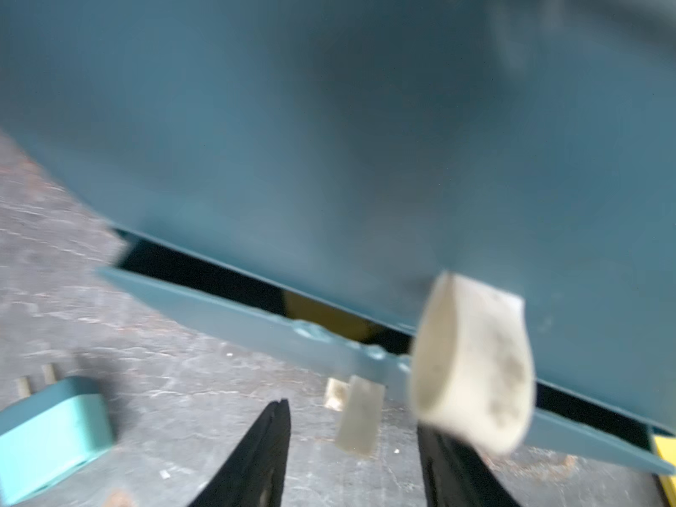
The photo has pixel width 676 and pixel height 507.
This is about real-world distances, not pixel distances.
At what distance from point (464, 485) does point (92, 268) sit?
274 millimetres

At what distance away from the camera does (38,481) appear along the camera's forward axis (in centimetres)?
15.6

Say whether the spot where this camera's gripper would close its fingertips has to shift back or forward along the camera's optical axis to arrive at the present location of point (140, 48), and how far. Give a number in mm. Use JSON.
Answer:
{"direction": "back", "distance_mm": 54}

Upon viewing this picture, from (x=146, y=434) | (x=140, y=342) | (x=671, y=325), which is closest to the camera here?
(x=671, y=325)

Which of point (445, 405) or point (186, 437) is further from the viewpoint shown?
point (186, 437)

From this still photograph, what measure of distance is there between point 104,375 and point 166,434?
0.187 ft

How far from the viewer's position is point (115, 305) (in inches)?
8.61

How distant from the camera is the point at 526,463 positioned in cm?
20.9

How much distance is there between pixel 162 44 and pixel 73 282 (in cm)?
25.4

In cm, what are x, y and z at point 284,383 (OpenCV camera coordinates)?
(-3.9, 8.9, 21.0)

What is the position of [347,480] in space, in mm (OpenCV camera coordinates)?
(7, 143, 192)

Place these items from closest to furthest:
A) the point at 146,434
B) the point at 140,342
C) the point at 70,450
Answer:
1. the point at 70,450
2. the point at 146,434
3. the point at 140,342

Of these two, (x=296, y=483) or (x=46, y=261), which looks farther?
(x=46, y=261)

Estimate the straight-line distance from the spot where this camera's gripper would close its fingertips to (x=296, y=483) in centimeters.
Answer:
13.4

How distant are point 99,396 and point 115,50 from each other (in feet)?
0.72

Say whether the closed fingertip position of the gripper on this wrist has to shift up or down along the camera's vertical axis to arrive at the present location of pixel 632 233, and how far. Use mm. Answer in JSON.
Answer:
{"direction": "up", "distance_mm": 53}

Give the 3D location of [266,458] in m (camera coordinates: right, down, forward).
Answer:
(-0.018, 0.049, 0.073)

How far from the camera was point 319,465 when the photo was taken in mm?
193

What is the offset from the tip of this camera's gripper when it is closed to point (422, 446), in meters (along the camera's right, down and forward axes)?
(0.021, 0.008, -0.005)

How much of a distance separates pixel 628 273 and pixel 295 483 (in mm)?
213

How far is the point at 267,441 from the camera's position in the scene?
75mm

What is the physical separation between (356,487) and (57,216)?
0.980 feet

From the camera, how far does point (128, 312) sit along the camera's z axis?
218 mm

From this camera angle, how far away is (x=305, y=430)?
200 mm

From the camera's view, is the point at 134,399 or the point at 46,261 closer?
the point at 134,399

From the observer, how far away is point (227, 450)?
0.19 metres

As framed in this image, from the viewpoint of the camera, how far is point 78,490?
17.5 centimetres
